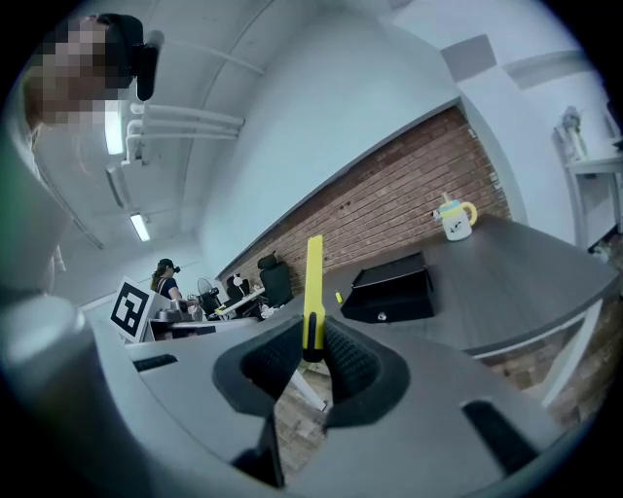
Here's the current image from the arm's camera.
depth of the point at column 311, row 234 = 55.8 in
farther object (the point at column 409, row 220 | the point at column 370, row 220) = The point at column 370, row 220
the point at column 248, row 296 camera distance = 75.6 in
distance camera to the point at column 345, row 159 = 36.1 in
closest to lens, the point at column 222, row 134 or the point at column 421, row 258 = The point at column 421, row 258
